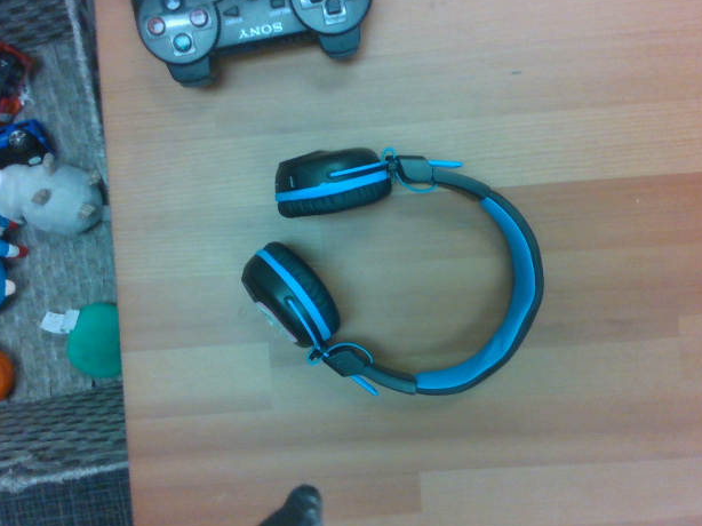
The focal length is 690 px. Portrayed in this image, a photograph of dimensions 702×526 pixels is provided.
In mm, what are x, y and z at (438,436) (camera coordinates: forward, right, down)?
(415, 52, 103)

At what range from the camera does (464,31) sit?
40.8cm

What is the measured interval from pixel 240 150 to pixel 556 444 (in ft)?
0.84

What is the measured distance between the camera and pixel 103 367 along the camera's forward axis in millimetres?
807

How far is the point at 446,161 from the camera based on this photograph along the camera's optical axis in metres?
0.40

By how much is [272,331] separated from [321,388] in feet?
0.15

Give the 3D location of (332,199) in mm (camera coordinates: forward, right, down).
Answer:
(371, -10, -34)

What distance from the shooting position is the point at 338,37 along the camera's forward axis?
14.92 inches

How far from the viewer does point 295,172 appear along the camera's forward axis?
370mm

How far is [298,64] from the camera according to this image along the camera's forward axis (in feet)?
1.34

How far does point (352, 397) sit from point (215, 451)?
0.285 feet

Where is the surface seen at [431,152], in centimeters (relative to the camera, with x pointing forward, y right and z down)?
(41.0, 4.8, -6.5)

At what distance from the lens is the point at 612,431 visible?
0.41 m

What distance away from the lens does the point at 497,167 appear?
0.41 metres

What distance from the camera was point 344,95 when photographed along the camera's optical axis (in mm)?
409

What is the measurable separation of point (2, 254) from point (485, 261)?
61.6 cm

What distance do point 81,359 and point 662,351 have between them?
63.6 centimetres

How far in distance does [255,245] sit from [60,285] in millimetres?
508
